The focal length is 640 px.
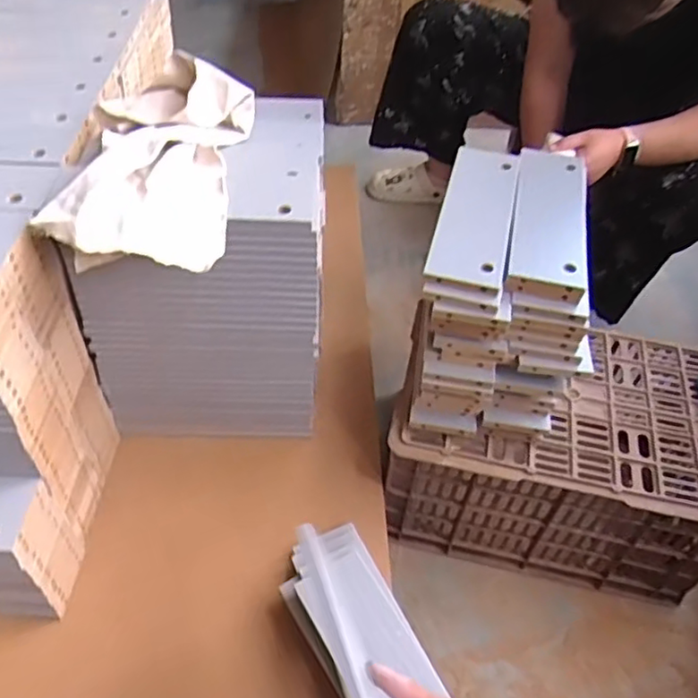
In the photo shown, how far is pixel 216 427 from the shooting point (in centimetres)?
88.3

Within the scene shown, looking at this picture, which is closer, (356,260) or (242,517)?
(242,517)

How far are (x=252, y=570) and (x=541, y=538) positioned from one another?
1.308 feet

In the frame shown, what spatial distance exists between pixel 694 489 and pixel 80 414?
28.95 inches

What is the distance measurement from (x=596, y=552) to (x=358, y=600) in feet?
1.239

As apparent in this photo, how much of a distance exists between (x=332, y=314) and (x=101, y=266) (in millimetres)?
482

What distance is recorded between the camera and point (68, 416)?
28.18 inches

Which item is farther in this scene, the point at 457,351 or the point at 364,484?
the point at 364,484

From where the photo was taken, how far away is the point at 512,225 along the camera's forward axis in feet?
2.361

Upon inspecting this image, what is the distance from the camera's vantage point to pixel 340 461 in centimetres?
89.0

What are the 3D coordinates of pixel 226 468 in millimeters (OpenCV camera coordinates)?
(-166, 162, 863)

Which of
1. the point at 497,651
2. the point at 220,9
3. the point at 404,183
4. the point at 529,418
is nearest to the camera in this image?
the point at 529,418

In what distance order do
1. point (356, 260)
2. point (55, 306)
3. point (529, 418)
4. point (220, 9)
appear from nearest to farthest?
point (55, 306)
point (529, 418)
point (356, 260)
point (220, 9)

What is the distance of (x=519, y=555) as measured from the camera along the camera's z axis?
36.25 inches

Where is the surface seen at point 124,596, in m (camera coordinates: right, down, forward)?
(-0.256, 0.283, 0.727)

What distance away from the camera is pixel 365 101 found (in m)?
1.595

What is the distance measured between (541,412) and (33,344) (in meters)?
0.572

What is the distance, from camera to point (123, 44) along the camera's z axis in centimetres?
87.1

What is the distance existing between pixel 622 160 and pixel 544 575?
2.021ft

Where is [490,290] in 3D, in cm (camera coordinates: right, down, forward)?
(14.8, -6.1, 66.6)

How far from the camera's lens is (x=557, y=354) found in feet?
2.314

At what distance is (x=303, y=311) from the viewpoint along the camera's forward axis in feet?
2.361

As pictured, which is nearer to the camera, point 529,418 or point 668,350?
point 529,418
